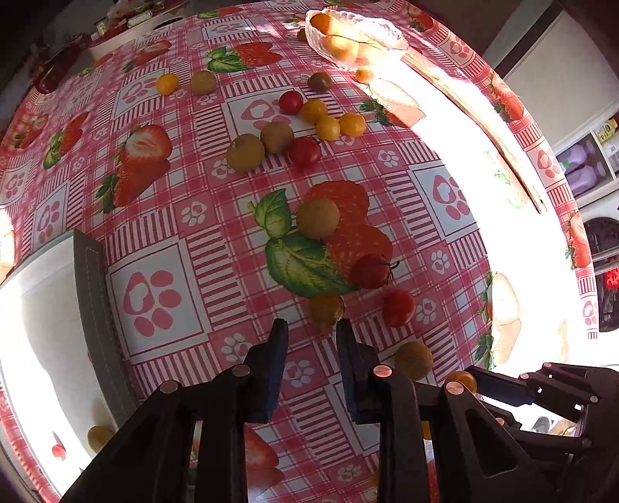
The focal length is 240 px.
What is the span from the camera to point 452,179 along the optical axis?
18.4 cm

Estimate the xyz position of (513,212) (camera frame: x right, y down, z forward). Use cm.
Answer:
(22.5, -5.8, 19.2)

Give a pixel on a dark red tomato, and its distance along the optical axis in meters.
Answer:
(371,271), 0.138 meters

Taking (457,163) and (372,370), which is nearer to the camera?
(372,370)

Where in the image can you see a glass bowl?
(356, 37)

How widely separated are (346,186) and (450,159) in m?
0.123

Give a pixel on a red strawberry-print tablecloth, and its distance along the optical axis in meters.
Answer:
[217,271], 0.141 meters

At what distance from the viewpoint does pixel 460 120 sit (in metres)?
0.211

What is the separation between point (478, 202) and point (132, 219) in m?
0.297

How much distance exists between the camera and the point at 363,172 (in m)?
0.169

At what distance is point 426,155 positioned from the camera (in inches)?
7.27

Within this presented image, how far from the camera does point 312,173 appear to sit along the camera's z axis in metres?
0.164

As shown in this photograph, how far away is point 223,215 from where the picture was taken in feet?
0.487

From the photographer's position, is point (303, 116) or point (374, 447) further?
point (303, 116)

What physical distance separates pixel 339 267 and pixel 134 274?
0.140 metres

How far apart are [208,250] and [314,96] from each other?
6.62 inches

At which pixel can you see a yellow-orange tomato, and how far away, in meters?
(326,309), 0.137 meters

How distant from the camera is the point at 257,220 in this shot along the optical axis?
15.1 centimetres

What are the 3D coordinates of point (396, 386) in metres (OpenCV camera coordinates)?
(0.029, 0.042, 0.070)

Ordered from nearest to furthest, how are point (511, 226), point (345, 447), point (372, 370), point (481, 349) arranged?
point (372, 370), point (345, 447), point (481, 349), point (511, 226)

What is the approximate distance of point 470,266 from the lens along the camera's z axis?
0.168 m
